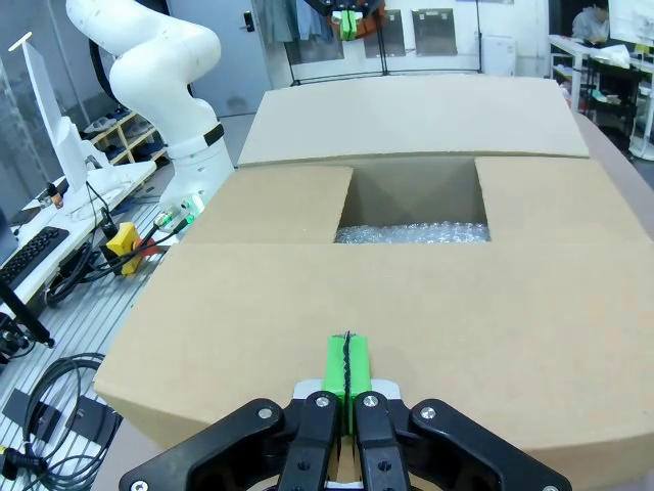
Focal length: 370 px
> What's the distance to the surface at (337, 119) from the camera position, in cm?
35.1 centimetres
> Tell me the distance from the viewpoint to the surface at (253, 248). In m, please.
0.226 metres
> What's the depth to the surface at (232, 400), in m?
0.148 metres
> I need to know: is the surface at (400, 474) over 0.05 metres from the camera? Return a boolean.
true
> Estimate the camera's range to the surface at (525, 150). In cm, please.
28.3 centimetres
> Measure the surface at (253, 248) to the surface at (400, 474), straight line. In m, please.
0.173 metres
